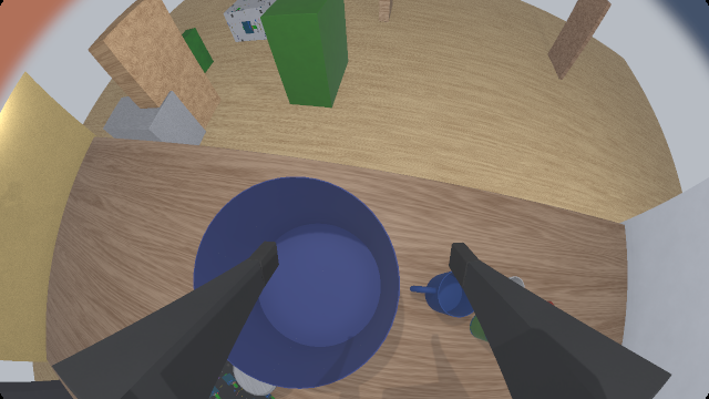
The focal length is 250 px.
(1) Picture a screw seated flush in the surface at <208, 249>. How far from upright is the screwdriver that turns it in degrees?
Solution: 90
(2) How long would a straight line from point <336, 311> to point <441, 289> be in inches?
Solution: 7.8
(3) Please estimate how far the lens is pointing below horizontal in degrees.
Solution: 70
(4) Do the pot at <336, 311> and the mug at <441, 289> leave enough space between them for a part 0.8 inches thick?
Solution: yes
